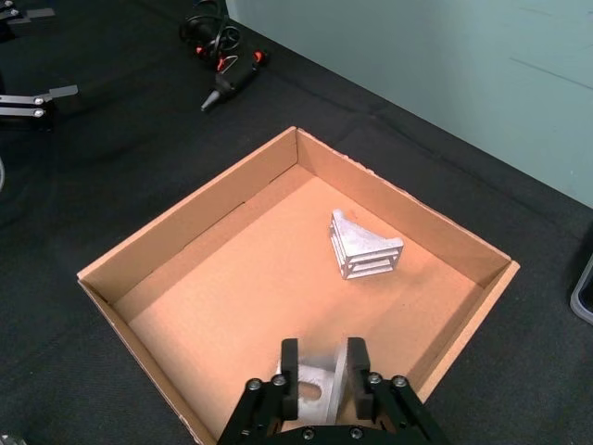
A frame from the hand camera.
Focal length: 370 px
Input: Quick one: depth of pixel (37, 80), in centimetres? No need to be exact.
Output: about 44 centimetres
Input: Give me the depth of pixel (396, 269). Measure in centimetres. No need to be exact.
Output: about 27 centimetres
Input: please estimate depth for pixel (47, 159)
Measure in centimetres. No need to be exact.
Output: about 36 centimetres
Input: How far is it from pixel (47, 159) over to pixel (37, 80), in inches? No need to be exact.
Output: about 6 inches
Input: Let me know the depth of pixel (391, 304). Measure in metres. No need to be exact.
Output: about 0.26 metres
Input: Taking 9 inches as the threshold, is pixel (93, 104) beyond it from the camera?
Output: yes
